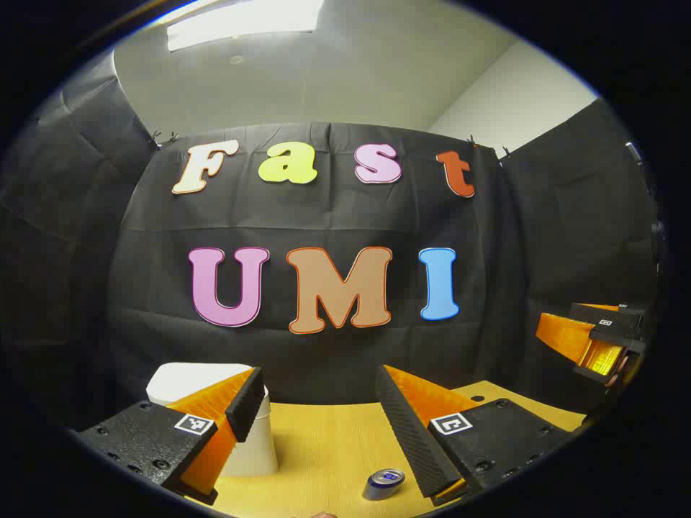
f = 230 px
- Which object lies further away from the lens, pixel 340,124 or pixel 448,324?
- pixel 340,124
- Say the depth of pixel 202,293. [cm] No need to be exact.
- 63 cm
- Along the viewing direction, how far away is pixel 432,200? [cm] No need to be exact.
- 74 cm
